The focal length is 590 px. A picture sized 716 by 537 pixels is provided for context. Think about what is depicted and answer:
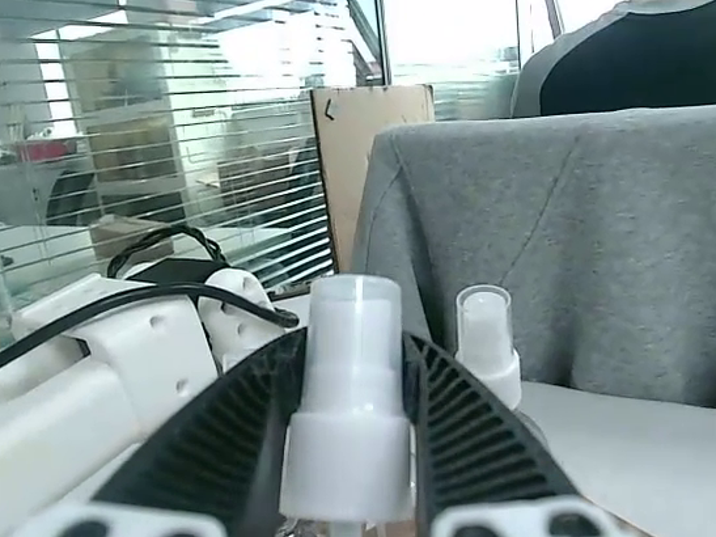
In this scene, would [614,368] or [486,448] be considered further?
[614,368]

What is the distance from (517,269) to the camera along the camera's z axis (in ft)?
1.39

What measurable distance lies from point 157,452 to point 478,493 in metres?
0.05

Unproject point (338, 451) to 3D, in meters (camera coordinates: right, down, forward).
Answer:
(-0.004, 0.035, 0.114)

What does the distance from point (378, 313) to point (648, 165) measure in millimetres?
286

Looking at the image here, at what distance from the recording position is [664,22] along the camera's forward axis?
1.735ft

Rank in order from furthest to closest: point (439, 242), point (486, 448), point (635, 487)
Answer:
1. point (439, 242)
2. point (635, 487)
3. point (486, 448)

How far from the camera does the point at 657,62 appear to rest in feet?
1.74

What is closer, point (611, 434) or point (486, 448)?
point (486, 448)

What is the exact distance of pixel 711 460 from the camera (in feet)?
1.11

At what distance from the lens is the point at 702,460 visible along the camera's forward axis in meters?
0.34

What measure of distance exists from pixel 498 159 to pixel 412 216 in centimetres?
9.2

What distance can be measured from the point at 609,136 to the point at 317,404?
30.8 centimetres

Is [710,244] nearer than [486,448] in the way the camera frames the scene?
No

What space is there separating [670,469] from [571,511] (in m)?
0.31

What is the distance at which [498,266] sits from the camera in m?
0.43

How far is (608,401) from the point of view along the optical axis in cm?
40.8

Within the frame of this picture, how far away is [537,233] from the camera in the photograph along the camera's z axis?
40.2cm

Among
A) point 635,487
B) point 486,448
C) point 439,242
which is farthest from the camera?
point 439,242

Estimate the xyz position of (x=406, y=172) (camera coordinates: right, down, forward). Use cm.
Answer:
(3.8, -7.5, 45.8)

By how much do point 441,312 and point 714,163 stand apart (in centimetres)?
23.4

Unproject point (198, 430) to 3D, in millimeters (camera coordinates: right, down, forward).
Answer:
(-26, 26, 97)

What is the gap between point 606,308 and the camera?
39.2cm
